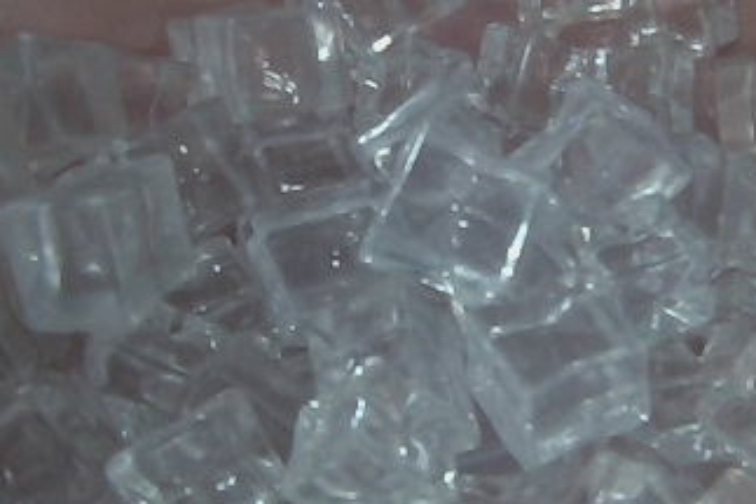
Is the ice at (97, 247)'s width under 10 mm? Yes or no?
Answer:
No.
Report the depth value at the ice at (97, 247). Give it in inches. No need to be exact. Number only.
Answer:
7
